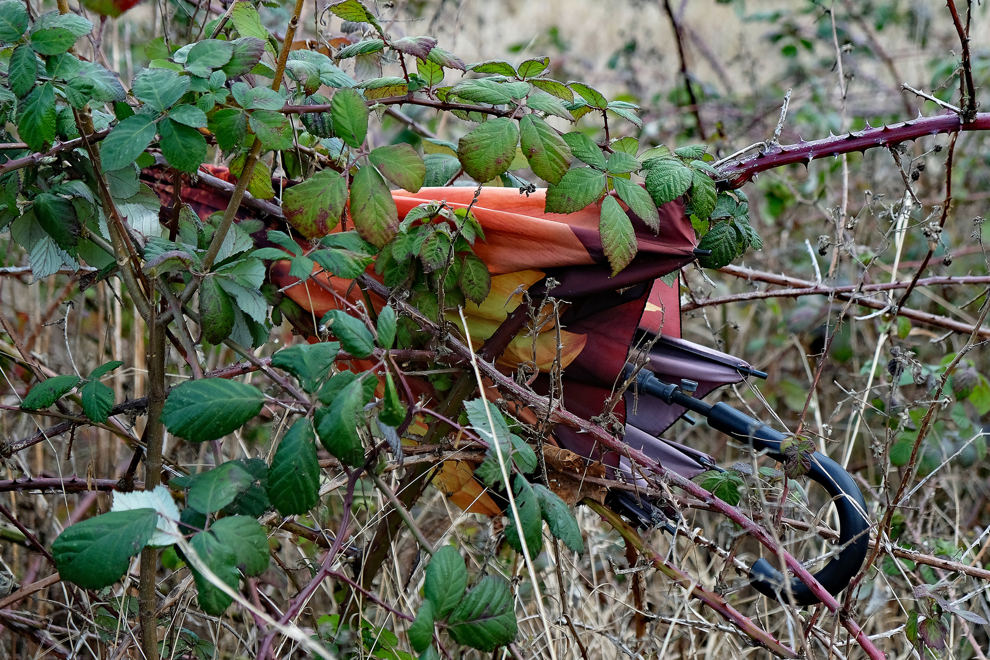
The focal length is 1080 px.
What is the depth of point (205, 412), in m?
0.75
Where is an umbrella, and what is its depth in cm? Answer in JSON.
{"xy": [599, 346], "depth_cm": 89.2}
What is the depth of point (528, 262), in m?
0.85
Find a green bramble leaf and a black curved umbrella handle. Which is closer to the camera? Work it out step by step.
Green bramble leaf: pixel (210, 407), depth ≈ 74.9 cm
Black curved umbrella handle: pixel (816, 473), depth ≈ 86.0 cm
Depths: 74.9 < 86.0
Answer: green bramble leaf
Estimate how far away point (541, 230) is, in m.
0.84
